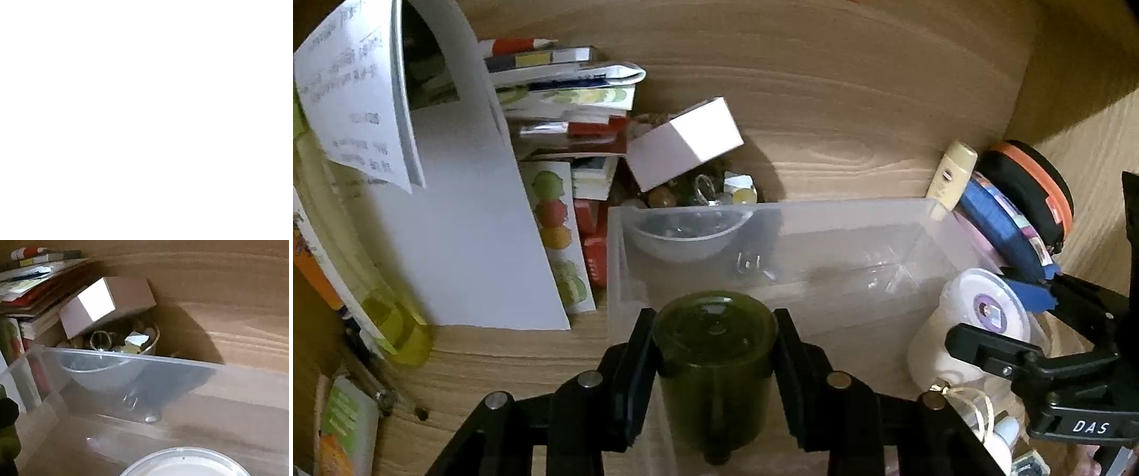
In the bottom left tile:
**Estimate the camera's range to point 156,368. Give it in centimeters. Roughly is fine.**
about 21 centimeters

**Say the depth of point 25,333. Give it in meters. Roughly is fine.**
about 0.27 meters

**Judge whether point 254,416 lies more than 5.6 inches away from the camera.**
yes

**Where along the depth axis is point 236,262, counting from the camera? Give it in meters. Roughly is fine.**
about 0.24 meters

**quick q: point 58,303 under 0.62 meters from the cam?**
yes

